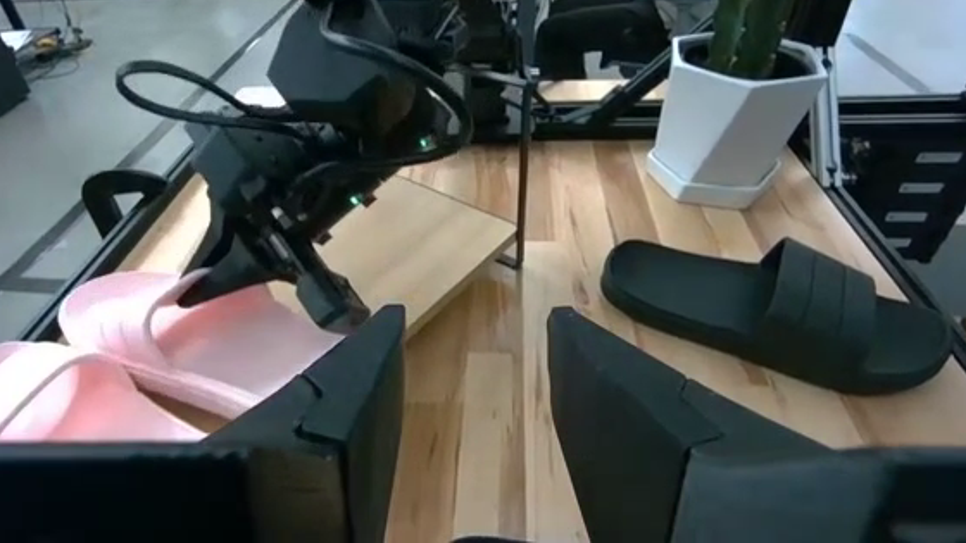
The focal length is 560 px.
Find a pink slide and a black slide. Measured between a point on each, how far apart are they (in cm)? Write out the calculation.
Pink slide: pixel (213, 354), depth: about 41.3 cm
Black slide: pixel (792, 311), depth: about 39.9 cm
Offset in the image plane: about 42.3 cm
Depth offset = 41.3 - 39.9 = 1.4 cm
Distance = sqrt(offset in the image plane^2 + depth offset^2) = sqrt(42.3^2 + 1.4^2) = 42.3 cm
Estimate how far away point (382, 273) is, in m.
0.478
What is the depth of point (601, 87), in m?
0.841
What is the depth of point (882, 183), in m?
0.702
